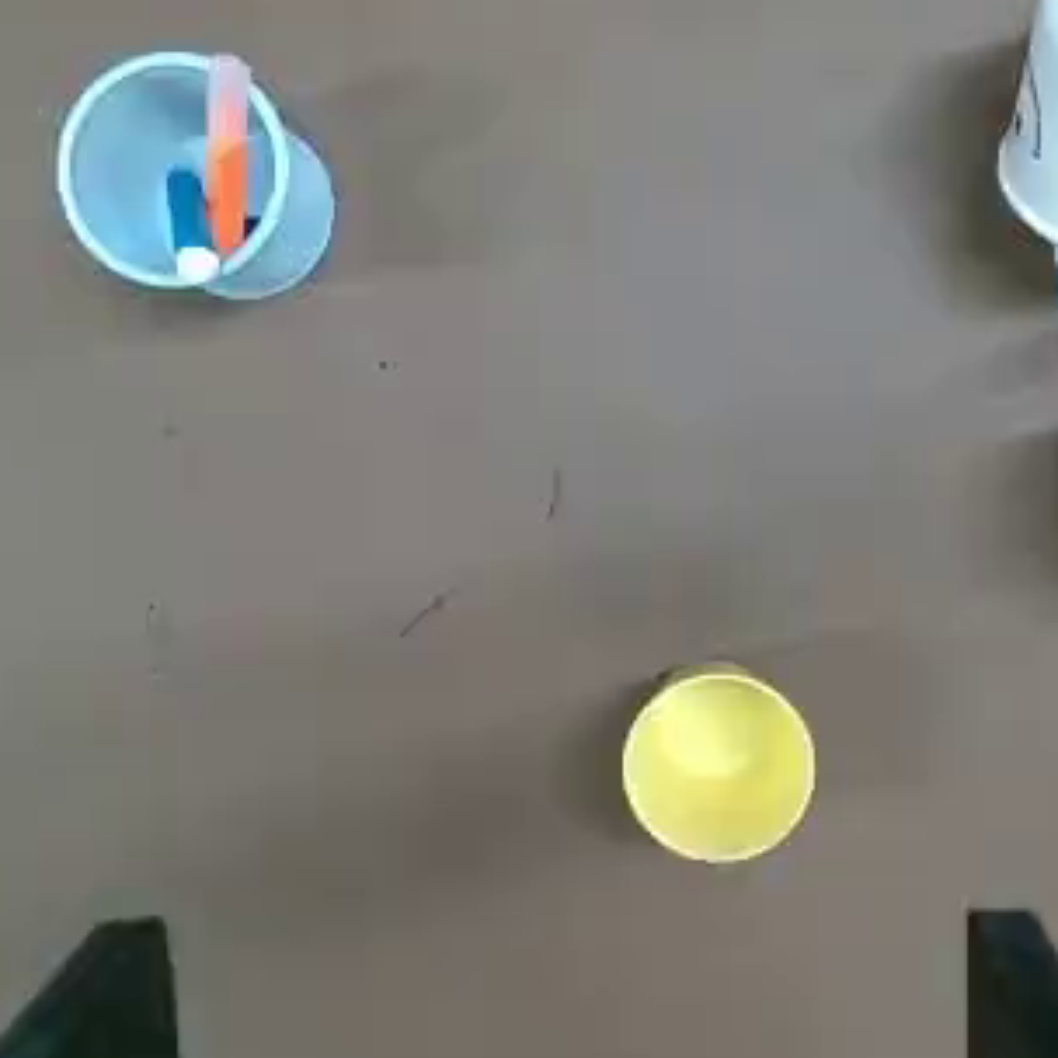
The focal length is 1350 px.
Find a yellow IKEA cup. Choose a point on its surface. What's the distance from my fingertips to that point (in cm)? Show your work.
Where the fingertips would meet: at (581, 920), depth ≈ 15.6 cm
Yellow IKEA cup: at (715, 763), depth ≈ 58.1 cm
Ahead = object depth − fingertip depth = 58.1 − 15.6 = 42.5 cm
Right of the fingertips ≈ 3.4 cm
Down from the fingertips ≈ 8.1 cm
Distance = √(ahead² + right² + down²) = √(42.5² + 3.4² + 8.1²) = 43.4 cm
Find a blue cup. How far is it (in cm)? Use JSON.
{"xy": [137, 120], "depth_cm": 53.9}
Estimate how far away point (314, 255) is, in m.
0.607
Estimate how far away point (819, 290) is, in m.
0.611
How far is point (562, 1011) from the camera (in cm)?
62.3
